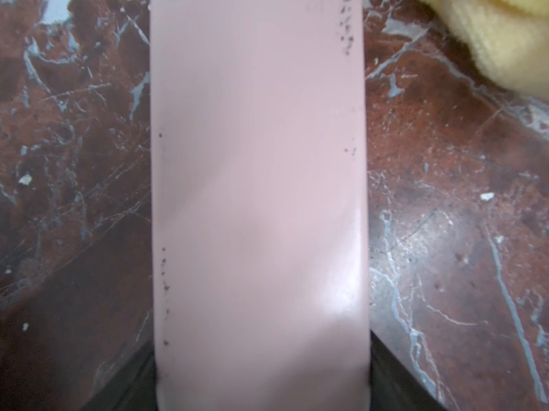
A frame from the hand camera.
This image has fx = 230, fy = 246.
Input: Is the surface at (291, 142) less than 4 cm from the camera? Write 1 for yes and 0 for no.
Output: 0
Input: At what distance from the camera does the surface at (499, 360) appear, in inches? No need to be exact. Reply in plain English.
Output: The distance from the camera to the surface at (499, 360) is 4 in.
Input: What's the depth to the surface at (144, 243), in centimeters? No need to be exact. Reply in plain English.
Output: The surface at (144, 243) appears at a camera distance of 10 cm.
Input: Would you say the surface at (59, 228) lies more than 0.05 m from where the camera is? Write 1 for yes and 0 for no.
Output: 1
